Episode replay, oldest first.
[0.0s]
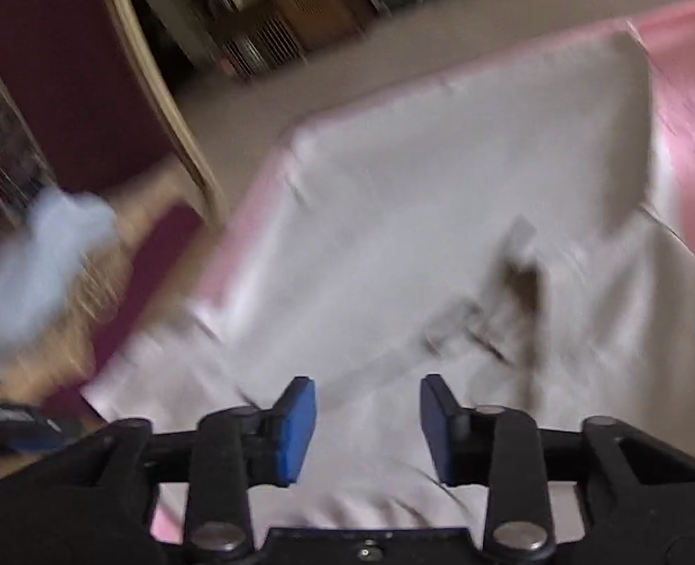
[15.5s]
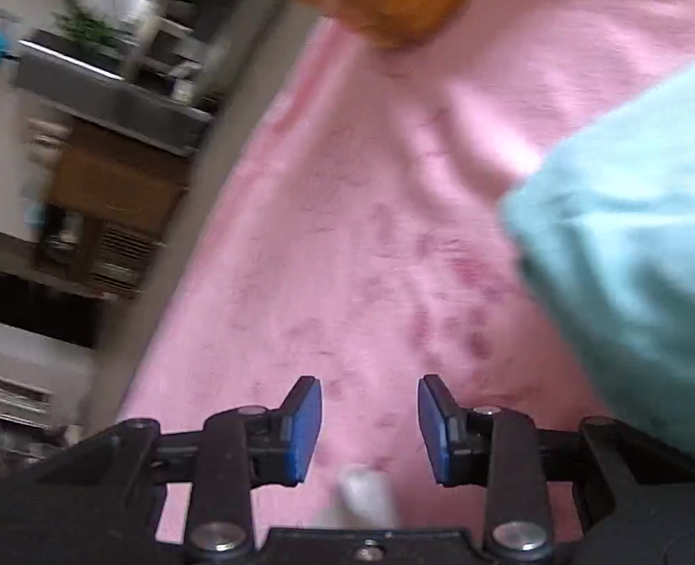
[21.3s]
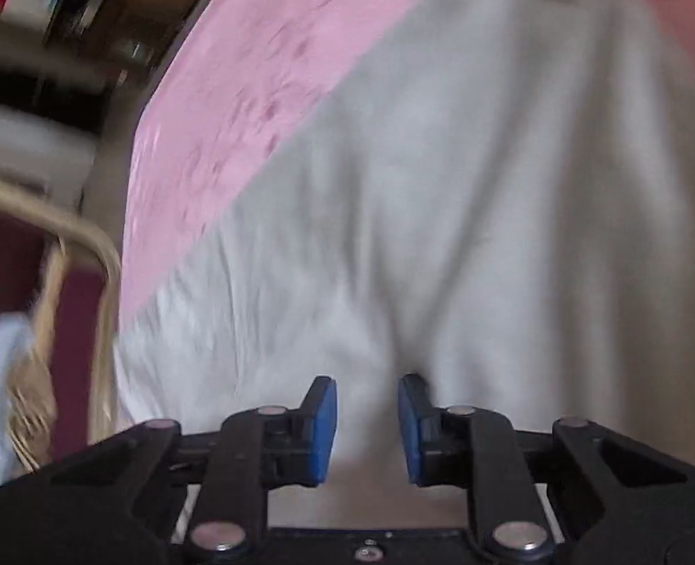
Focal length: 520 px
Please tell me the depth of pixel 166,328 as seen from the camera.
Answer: Somewhere near 32.0 cm.
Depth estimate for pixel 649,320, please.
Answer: Somewhere near 10.6 cm.
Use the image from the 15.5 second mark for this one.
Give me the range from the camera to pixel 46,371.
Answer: That's 317.5 cm.
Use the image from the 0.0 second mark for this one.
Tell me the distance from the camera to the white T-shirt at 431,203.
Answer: Roughly 33.0 cm.
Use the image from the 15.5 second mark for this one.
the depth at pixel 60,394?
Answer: I'd say 333.5 cm.
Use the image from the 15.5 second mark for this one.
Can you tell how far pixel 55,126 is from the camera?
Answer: 194.2 cm.
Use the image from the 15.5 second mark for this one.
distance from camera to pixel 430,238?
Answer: Maybe 19.4 cm.
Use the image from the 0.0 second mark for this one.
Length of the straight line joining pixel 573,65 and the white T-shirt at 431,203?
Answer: That's roughly 17.9 cm.
